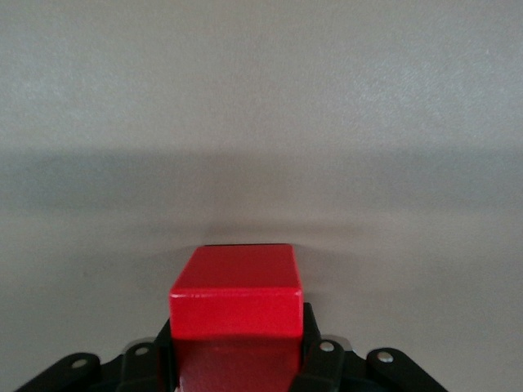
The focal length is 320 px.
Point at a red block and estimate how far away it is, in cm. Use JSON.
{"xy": [237, 294], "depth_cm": 11.9}
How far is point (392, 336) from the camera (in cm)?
16.9
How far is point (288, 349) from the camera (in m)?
0.12
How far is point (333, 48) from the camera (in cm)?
14.2
